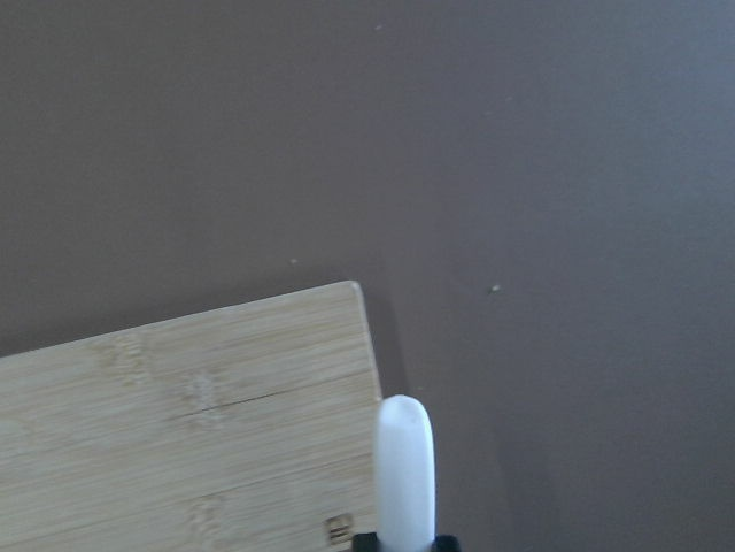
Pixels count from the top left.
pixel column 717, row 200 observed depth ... 23 cm
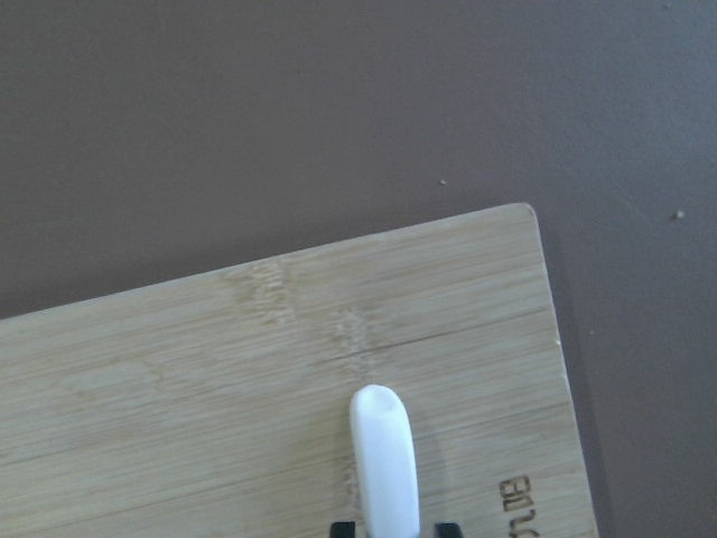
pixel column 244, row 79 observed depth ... 17 cm
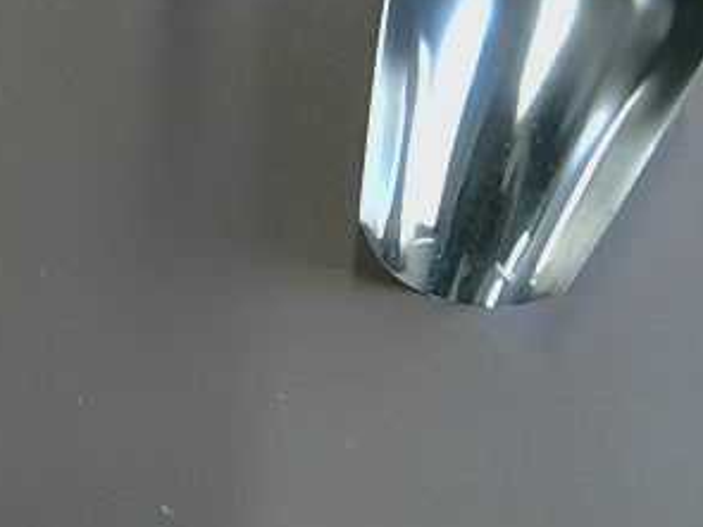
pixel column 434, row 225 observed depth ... 35 cm
